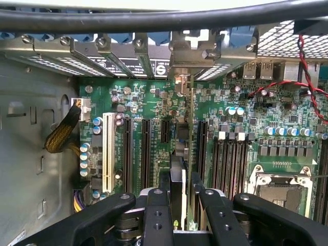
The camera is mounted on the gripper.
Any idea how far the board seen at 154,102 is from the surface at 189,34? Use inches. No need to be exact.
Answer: Approx. 5 inches.
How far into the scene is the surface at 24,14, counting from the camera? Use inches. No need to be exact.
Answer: Approx. 3 inches.
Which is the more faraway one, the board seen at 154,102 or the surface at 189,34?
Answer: The board seen at 154,102.
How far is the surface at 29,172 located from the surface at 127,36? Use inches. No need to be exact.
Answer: Approx. 5 inches.
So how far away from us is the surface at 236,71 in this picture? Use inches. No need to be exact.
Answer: Approx. 8 inches.
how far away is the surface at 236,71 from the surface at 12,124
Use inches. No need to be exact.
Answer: Approx. 8 inches.
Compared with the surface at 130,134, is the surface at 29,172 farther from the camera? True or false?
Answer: False.
